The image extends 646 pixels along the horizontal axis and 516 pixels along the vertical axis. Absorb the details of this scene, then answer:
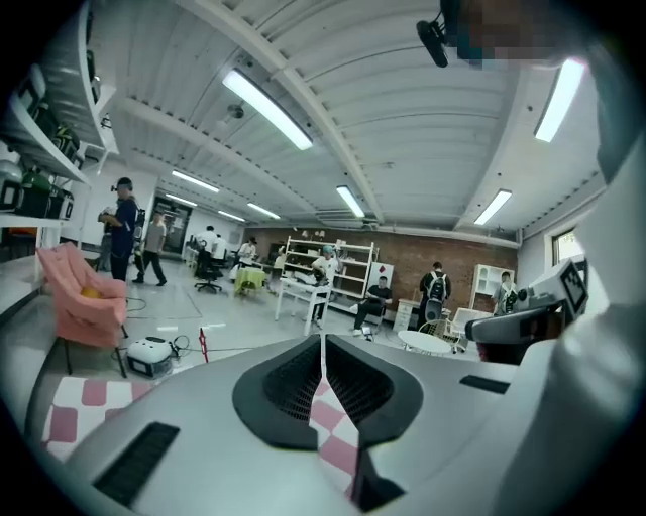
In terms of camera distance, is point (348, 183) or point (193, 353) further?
point (348, 183)

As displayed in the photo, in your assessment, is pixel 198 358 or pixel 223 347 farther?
pixel 223 347

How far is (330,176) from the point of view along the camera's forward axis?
9.410ft

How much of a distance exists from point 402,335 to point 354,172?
2.357 meters

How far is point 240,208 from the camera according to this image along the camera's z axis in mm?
5172

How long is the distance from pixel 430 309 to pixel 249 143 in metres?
4.504

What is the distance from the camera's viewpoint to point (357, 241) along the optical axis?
15.092 feet

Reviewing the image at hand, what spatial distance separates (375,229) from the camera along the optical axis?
417.1 cm

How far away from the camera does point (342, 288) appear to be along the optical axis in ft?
14.721

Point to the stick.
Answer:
[204,344]

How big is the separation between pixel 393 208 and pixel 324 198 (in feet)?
5.878

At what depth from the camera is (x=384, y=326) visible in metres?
3.496

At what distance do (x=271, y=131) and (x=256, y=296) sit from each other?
3.609 m

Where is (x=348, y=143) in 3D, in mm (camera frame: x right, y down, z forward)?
(375, -1661, 1864)

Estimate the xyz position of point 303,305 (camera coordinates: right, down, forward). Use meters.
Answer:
(-0.516, 1.263, 3.976)

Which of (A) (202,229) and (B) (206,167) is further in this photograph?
(A) (202,229)

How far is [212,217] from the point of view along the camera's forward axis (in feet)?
16.264

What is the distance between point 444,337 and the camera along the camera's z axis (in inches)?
99.77
